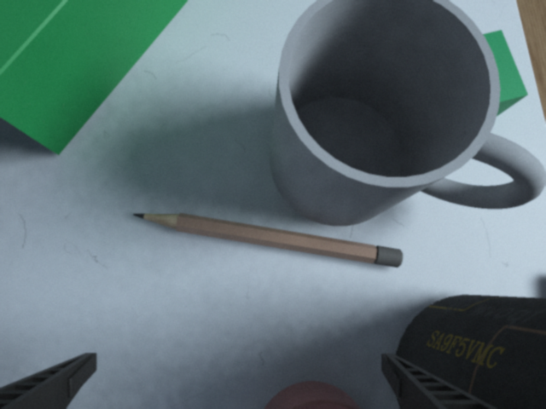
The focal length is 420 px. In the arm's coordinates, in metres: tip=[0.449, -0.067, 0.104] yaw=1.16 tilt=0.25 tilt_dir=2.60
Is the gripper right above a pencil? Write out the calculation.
Pencil: pixel (278, 239)
Where the gripper would land: (243, 340)
Offset right in the picture: about 0.015 m
Offset up in the picture: about 0.046 m
Picture right, in the arm's axes = (cos(yaw), sin(yaw)) = (cos(1.16), sin(1.16)) = (0.399, 0.917)
Picture up, in the arm's axes = (-sin(yaw), cos(yaw)) = (-0.917, 0.399)
Move = offset right * picture right + offset up * picture up = 0.015 * (0.399, 0.917) + 0.046 * (-0.917, 0.399) = (-0.036, 0.032) m
Target = tip + move = (0.449, -0.067) + (-0.036, 0.032) = (0.413, -0.035) m
Distance to move = sqrt((-0.036)^2 + 0.032^2) = 0.048 m
Lined up (within 0.02 m)? 0.048 >= 0.02, so no
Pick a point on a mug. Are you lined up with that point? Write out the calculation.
Mug: pixel (389, 112)
Where the gripper would land: (243, 340)
Offset right in the picture: about 0.069 m
Offset up in the picture: about 0.107 m
Picture right, in the arm's axes = (cos(yaw), sin(yaw)) = (cos(1.16), sin(1.16)) = (0.399, 0.917)
Picture up, in the arm's axes = (-sin(yaw), cos(yaw)) = (-0.917, 0.399)
Move = offset right * picture right + offset up * picture up = 0.069 * (0.399, 0.917) + 0.107 * (-0.917, 0.399) = (-0.071, 0.106) m
Target = tip + move = (0.449, -0.067) + (-0.071, 0.106) = (0.378, 0.039) m
Distance to move = sqrt((-0.071)^2 + 0.106^2) = 0.128 m
Lined up (within 0.02 m)? 0.128 >= 0.02, so no
